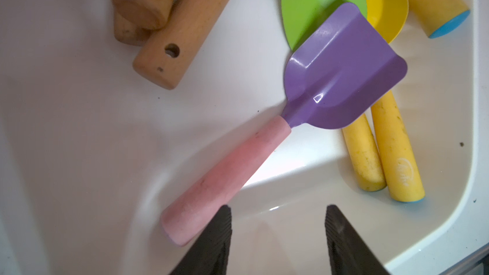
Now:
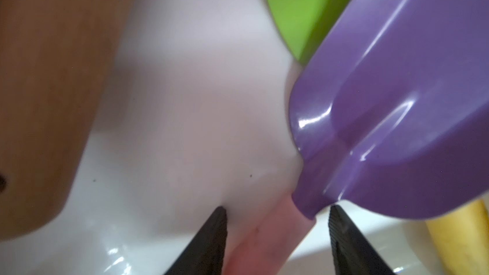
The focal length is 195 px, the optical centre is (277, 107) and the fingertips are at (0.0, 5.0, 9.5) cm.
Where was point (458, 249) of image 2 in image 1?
[362, 155]
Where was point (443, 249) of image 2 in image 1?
[356, 159]
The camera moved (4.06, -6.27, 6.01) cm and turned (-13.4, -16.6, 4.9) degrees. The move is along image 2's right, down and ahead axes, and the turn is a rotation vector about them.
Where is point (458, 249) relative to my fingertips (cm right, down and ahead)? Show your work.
In image 1: (362, 155)
Lens distortion: small
Corrected for the turn = (362, 155) rotated by (13.4, 16.6, -4.9) degrees = (440, 102)
Parallax in y = 102 − 249 = -147 px
Pixels from centre = 102 − 107 = -5 px
Depth = (focal length × move down − pixels from centre × move ahead) / parallax = (195 × (-6.27) − (-5) × 6.01) / (-147) = (-1222.65 − (-30.05)) / (-147) = -1192.6 / (-147) = 8.1 cm
Right of the camera ≈ 7.5 cm
Down from the camera ≈ 5.5 cm
From the fingertips = (right, down, depth) − fingertips = (7.5, 5.5, 8.1) − (0.0, 5.0, 9.5) = (7.5, 0.5, -1.4) cm
Between the fingers? no
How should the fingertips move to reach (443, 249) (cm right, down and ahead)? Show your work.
In image 1: (356, 159)
Lens distortion: small
Corrected for the turn = (356, 159) rotated by (13.4, 16.6, -4.9) degrees = (432, 107)
Parallax in y = 107 − 249 = -142 px
Pixels from centre = 107 − 107 = 0 px
Depth = (focal length × move down − pixels from centre × move ahead) / parallax = (195 × (-6.27) − 0 × 6.01) / (-142) = (-1222.65 − 0) / (-142) = -1222.65 / (-142) = 8.6 cm
Right of the camera ≈ 7.4 cm
Down from the camera ≈ 5.9 cm
From the fingertips = (right, down, depth) − fingertips = (7.4, 5.9, 8.6) − (0.0, 5.0, 9.5) = (7.4, 0.9, -0.9) cm
Between the fingers? no
